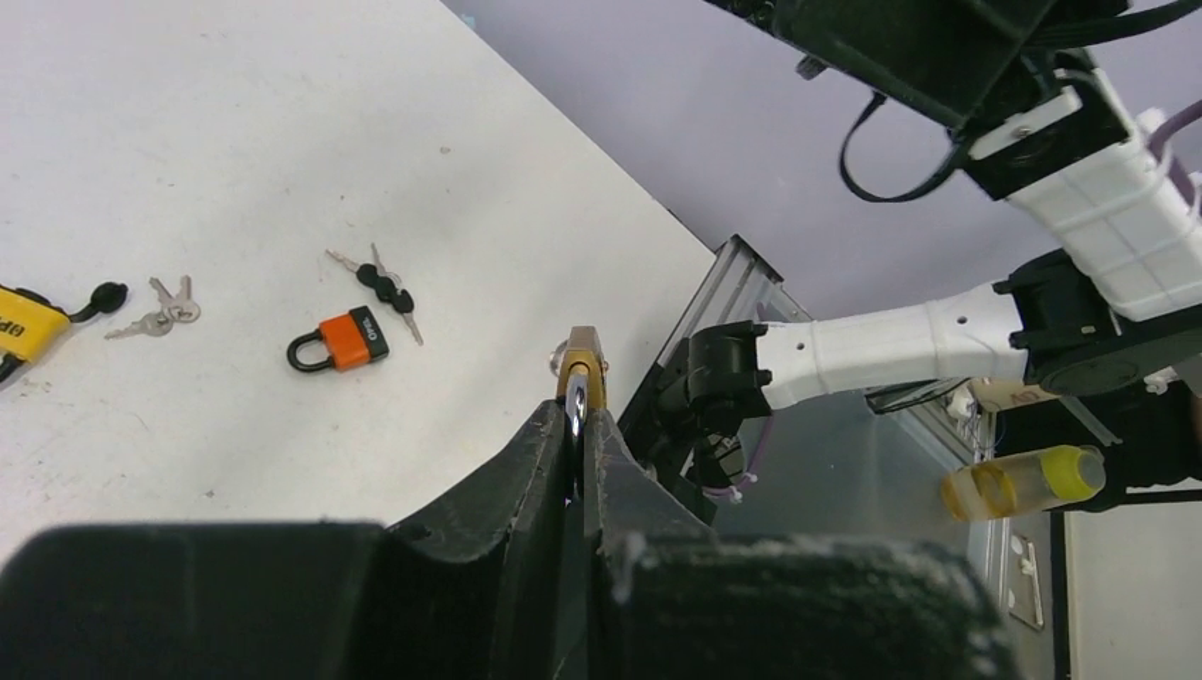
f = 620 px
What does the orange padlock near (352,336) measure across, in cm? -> 4.2
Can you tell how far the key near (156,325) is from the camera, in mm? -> 445
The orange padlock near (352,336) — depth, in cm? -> 49.5
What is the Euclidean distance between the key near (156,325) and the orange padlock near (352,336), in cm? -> 13.5
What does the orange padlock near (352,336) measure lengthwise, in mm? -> 71
